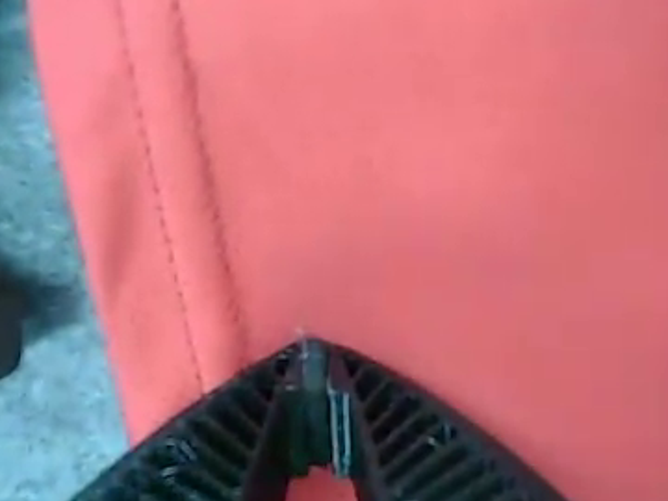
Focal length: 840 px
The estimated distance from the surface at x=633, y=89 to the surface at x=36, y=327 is 9.2 cm.
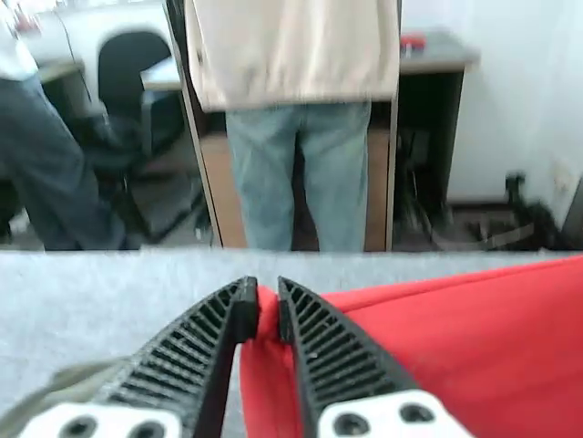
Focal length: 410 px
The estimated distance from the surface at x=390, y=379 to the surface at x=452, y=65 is 143.5 cm.
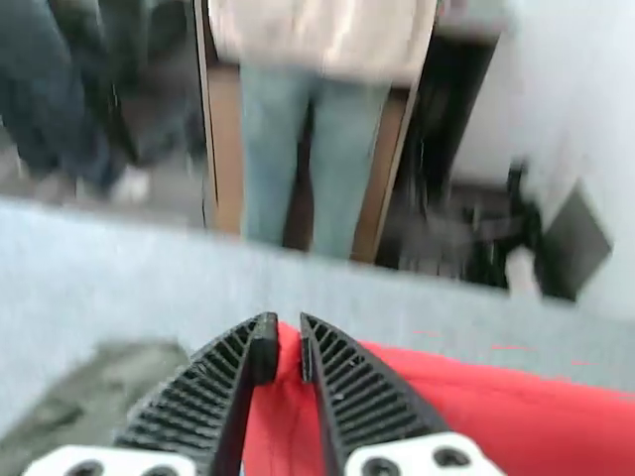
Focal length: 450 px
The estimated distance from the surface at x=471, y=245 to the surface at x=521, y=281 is 21.8 cm.
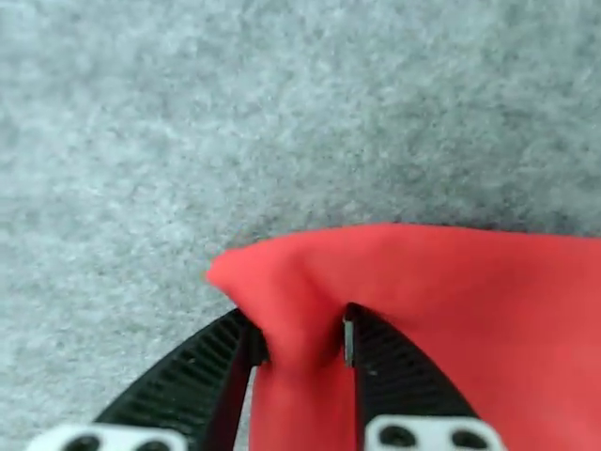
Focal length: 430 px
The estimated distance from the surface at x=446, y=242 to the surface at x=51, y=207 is 9.8 cm.
